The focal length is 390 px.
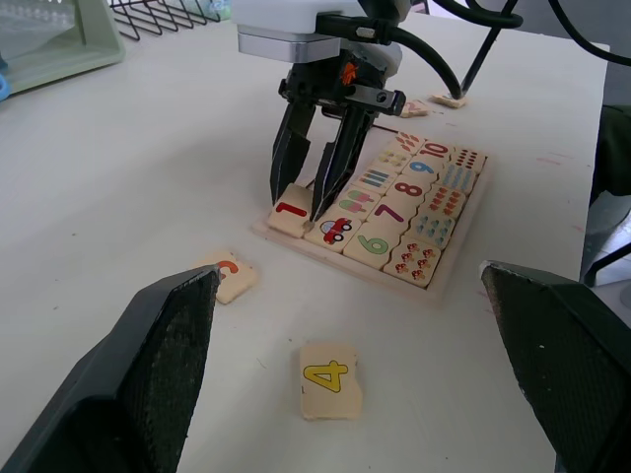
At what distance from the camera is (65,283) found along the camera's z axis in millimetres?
222

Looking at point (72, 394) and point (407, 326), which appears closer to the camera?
point (72, 394)

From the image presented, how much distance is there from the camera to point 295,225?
262mm

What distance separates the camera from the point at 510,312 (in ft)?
0.29

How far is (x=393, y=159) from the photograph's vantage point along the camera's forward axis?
1.107ft

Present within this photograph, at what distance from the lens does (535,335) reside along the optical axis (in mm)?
78

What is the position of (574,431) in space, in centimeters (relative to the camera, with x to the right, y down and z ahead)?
(4.6, 3.5, 6.7)

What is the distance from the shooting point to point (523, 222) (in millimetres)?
287

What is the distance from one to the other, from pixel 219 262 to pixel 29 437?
0.19 metres

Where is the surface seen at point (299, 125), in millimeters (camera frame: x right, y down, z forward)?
(-11, -75, 267)

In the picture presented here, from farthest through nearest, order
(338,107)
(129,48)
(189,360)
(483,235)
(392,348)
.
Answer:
(129,48), (483,235), (338,107), (392,348), (189,360)

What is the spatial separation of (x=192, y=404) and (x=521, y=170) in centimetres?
34.7

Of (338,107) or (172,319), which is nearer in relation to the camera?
(172,319)

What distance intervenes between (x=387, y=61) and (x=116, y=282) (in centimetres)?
20.7

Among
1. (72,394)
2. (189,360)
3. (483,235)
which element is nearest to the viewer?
(72,394)

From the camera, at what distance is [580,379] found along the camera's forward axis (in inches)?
2.59

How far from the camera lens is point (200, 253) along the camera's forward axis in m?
0.25

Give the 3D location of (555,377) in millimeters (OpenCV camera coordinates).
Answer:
(45, 27, 72)

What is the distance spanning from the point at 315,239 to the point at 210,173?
11.6cm

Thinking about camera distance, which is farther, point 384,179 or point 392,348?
point 384,179

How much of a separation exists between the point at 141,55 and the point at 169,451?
0.58 metres

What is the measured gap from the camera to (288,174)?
0.27 m

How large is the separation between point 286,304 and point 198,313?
0.14 meters
